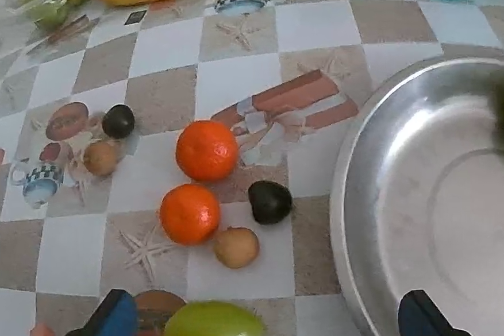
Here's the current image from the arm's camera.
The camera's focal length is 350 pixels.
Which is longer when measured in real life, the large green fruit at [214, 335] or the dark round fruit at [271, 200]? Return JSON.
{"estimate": "large green fruit"}
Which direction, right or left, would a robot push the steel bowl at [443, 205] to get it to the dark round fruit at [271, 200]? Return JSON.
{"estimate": "left"}
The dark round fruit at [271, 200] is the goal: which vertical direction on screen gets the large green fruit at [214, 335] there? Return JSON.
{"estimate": "up"}
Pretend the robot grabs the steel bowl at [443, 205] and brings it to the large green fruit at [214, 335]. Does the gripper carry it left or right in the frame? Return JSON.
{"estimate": "left"}
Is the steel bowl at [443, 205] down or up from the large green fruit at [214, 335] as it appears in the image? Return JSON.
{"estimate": "up"}
